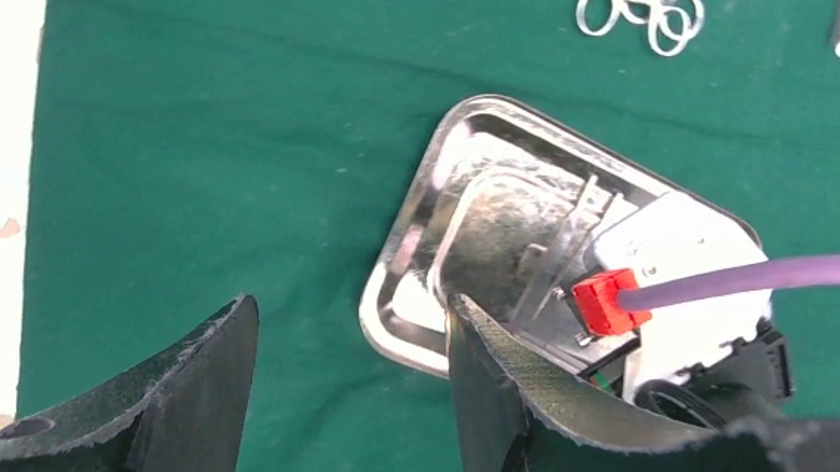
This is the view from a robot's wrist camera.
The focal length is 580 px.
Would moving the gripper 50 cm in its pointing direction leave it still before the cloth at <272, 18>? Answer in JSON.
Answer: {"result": false}
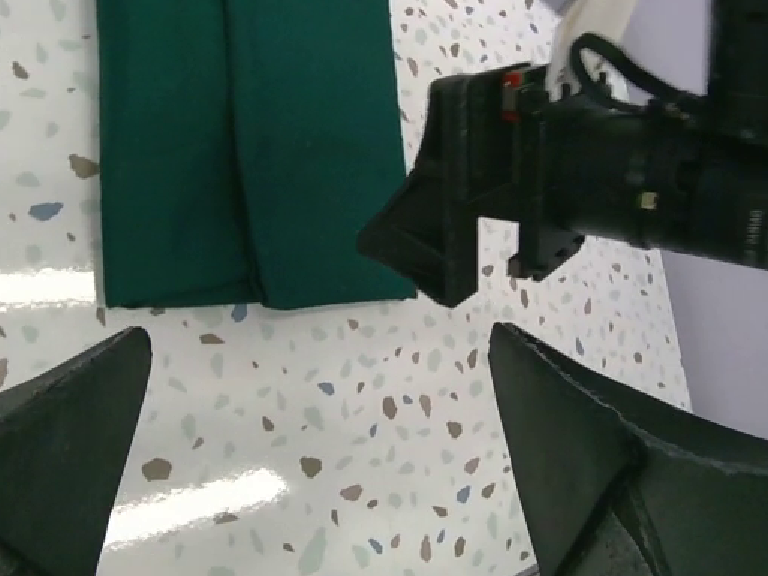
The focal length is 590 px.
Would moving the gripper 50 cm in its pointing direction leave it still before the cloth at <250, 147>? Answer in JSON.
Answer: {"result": false}
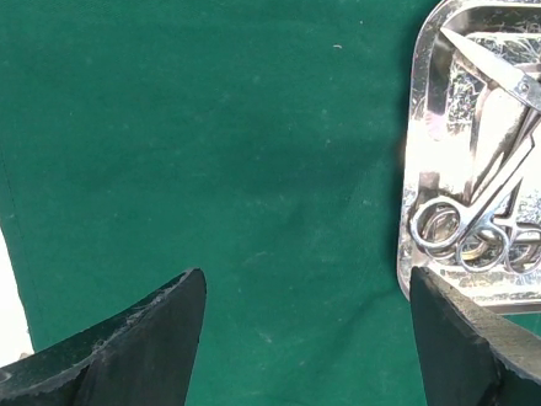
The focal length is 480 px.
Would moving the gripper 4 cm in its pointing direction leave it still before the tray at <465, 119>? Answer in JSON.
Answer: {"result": true}
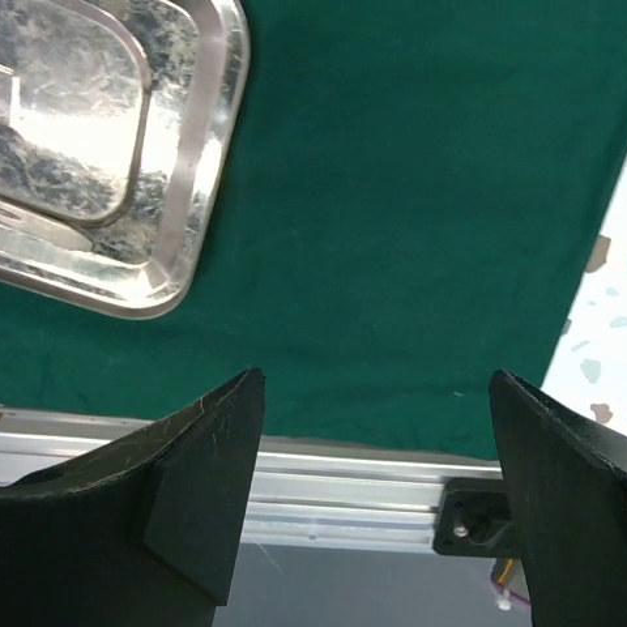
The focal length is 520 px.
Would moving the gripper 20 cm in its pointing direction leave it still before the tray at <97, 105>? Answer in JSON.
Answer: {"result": false}
